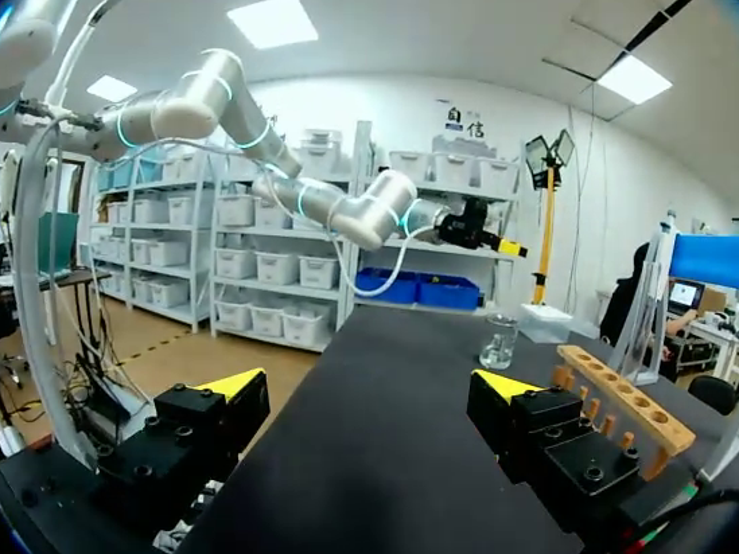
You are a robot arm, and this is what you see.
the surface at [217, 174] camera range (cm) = 218.0
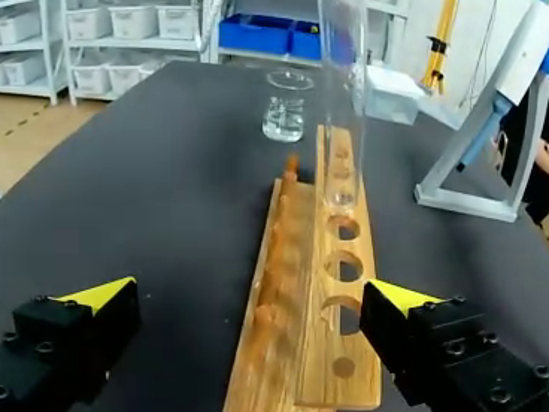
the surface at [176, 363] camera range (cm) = 18.6
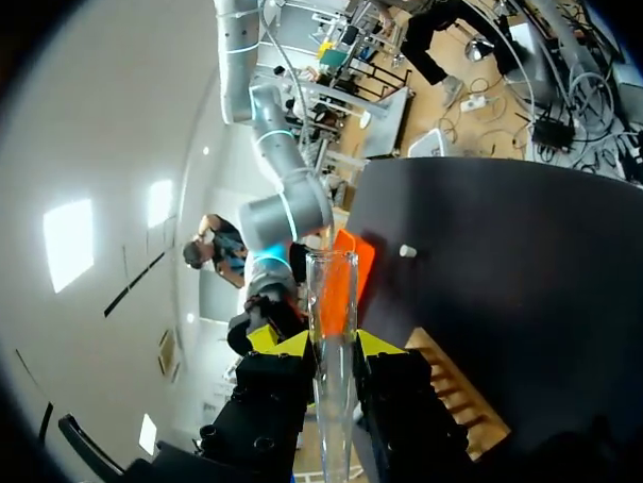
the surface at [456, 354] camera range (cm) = 25.5
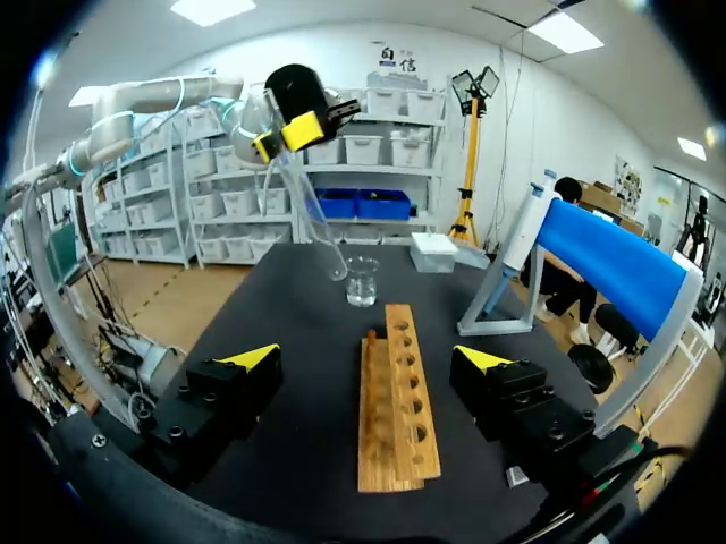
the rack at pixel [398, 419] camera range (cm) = 17.8
